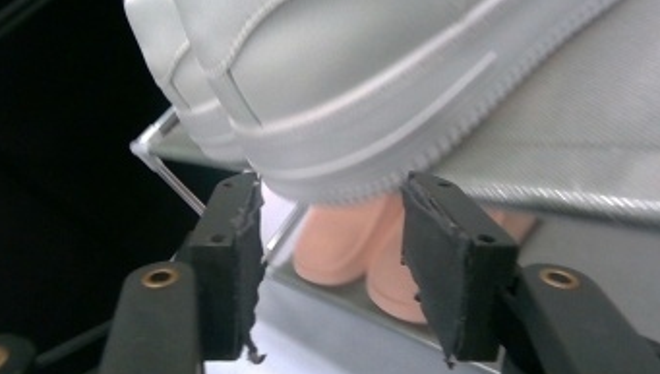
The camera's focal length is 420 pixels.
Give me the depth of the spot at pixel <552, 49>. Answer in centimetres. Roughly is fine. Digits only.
16
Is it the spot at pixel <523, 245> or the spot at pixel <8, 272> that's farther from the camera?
spot at pixel <8, 272>
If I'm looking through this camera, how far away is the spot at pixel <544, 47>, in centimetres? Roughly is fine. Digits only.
15
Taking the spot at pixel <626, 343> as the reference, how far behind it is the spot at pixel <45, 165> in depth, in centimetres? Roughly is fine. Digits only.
104
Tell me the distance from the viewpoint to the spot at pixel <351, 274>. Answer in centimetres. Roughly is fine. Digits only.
37
